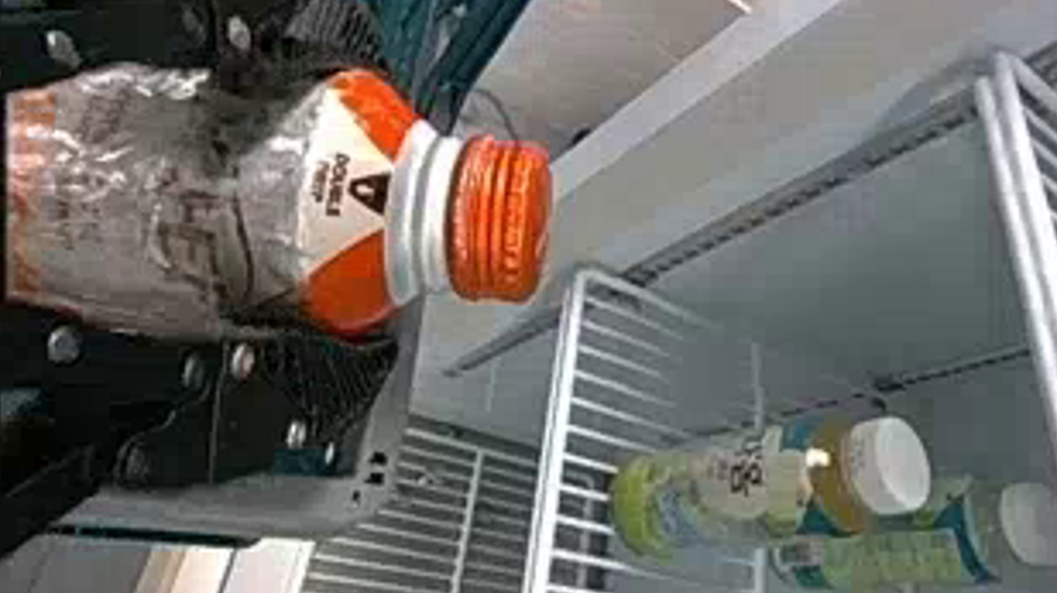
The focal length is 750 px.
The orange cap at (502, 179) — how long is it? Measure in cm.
I'd put the orange cap at (502, 179) at 4cm.

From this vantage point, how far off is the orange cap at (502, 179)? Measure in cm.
Roughly 17cm.

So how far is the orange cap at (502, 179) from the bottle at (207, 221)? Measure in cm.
6cm

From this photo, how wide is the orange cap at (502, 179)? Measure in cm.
About 2cm across.

